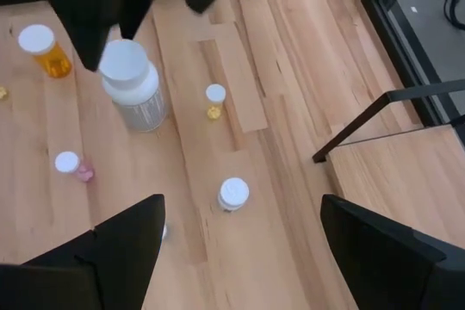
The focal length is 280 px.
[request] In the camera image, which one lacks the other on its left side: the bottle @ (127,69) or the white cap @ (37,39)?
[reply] The white cap.
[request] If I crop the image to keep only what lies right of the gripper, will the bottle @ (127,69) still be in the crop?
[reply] No.
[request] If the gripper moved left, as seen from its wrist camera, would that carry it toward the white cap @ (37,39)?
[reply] Yes.
